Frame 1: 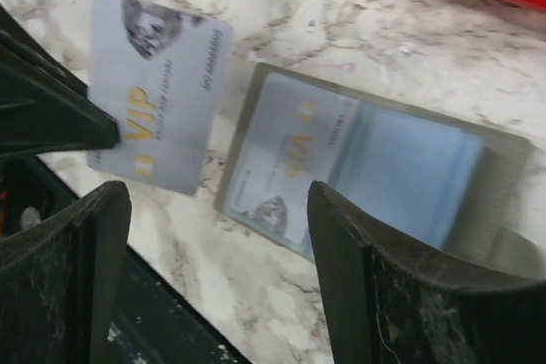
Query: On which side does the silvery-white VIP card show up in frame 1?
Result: left
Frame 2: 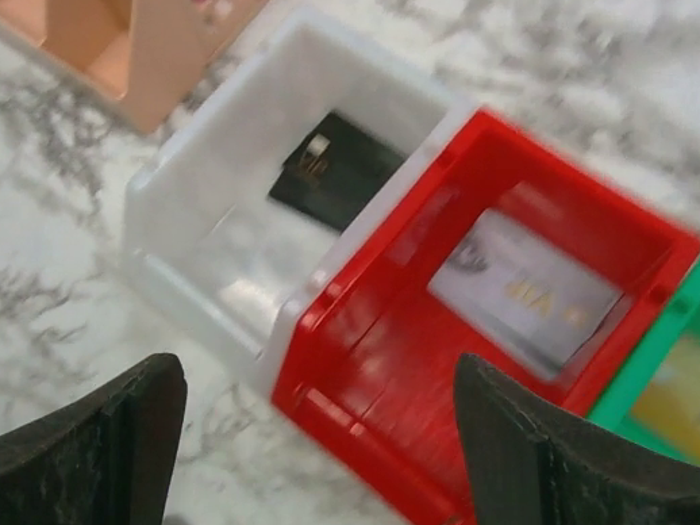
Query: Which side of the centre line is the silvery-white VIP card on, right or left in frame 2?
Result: right
